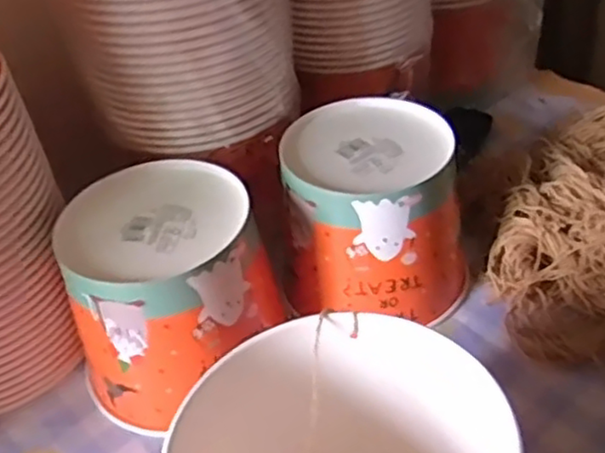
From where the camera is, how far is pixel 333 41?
58.9 centimetres

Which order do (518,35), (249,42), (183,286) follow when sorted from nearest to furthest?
(183,286), (249,42), (518,35)

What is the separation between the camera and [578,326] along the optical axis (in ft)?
1.688

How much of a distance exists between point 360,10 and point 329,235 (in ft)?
0.679

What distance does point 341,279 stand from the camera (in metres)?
0.511

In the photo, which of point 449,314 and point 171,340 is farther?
point 449,314

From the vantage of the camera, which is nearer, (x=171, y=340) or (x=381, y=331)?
(x=381, y=331)

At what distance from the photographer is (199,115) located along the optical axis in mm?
506

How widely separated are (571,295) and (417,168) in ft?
0.553

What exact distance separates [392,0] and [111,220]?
298 millimetres

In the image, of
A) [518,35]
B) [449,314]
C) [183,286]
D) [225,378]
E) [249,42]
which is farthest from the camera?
[518,35]

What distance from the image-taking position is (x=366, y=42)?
0.587 meters

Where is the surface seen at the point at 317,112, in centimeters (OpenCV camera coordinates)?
(1.2, -9.2, 55.1)

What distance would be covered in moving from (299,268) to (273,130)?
11.5 centimetres

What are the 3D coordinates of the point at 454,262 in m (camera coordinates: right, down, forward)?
(0.121, 0.028, 0.535)

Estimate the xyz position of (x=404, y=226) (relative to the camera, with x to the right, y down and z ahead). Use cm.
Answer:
(7.3, 0.0, 48.2)

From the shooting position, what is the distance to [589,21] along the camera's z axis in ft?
3.956

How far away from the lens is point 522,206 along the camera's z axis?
1.843ft

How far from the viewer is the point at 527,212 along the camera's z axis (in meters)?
0.557

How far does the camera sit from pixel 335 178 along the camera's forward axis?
1.607 ft

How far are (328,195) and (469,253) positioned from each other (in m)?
0.183

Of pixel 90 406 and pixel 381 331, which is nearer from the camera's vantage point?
pixel 381 331

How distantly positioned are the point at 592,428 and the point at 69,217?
0.394 m
